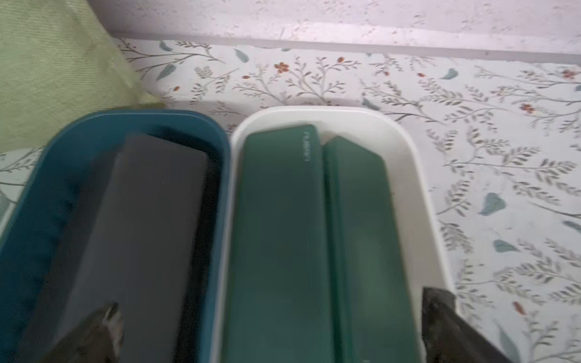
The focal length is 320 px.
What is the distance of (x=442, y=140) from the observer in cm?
36.8

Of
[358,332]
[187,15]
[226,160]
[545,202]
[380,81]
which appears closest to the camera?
[358,332]

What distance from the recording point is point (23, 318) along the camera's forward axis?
0.821 feet

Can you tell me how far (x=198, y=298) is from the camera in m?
0.245

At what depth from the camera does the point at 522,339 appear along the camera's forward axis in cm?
28.6

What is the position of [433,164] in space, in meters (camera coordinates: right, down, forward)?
(0.153, -0.019, 0.354)

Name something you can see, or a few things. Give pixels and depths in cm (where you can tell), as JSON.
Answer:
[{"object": "blue bin", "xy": [33, 208], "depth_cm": 26.2}, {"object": "white bin", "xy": [412, 167]}]

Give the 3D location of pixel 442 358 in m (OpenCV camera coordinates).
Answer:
(0.043, 0.046, 0.099)

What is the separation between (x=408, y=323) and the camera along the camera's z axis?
0.240 metres

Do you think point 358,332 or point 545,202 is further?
point 545,202

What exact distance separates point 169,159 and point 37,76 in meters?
0.133

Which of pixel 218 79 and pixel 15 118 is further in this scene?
pixel 218 79

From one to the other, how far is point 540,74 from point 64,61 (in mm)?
549

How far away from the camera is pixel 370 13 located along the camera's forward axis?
0.434 m

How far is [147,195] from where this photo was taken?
0.251 meters

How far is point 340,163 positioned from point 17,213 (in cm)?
27.0

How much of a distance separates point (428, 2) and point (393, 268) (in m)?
0.347

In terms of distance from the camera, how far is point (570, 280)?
308 mm
